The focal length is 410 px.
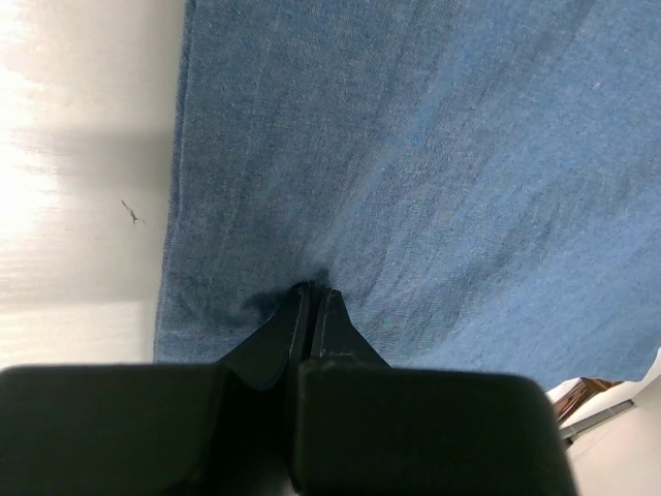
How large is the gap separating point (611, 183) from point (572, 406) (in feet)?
1.34

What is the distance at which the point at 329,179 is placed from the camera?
0.396ft

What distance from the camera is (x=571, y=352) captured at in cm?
30.0

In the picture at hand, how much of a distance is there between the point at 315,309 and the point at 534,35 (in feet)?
0.35

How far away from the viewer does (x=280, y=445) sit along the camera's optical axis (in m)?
0.06

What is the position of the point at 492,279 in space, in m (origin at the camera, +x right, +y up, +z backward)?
(0.073, -0.013, -0.182)

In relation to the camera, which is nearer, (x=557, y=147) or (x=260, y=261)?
(x=260, y=261)

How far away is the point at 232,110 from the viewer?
0.10 metres

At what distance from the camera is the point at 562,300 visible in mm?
232

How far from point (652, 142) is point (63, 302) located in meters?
0.23

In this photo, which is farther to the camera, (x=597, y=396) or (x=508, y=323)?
(x=597, y=396)

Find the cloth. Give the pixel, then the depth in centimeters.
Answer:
(434, 155), 13.3 centimeters

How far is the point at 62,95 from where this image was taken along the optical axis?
3.24 inches

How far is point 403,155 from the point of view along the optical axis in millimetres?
128

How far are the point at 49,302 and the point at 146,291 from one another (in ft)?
0.08

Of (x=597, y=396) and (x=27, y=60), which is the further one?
(x=597, y=396)

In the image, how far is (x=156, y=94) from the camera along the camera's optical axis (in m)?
0.09

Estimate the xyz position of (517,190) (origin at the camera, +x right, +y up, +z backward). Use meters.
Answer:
(0.073, 0.024, -0.158)
